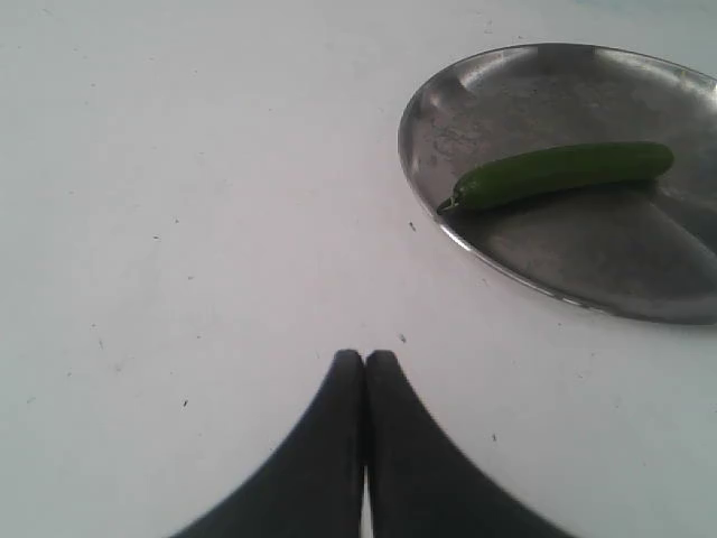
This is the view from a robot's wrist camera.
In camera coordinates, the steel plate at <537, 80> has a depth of 37 cm.
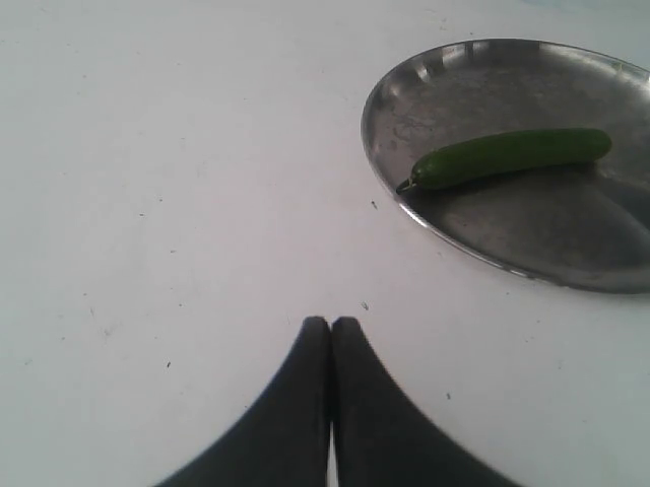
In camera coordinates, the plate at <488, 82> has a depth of 36 cm.
